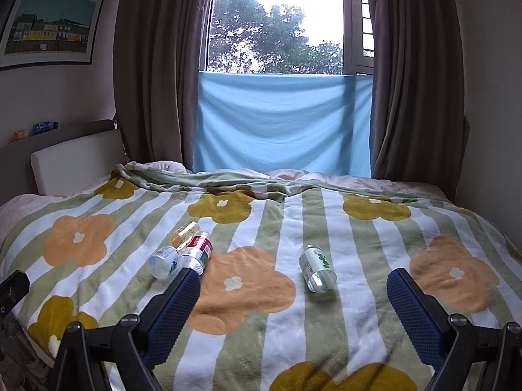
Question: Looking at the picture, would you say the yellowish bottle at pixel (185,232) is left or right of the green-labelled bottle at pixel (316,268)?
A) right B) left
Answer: B)

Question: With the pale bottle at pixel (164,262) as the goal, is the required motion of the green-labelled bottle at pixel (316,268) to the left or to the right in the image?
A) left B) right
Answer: A)

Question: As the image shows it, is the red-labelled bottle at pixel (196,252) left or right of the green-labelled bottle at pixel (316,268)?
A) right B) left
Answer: B)

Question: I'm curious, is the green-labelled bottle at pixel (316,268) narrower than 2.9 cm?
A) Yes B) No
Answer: B)

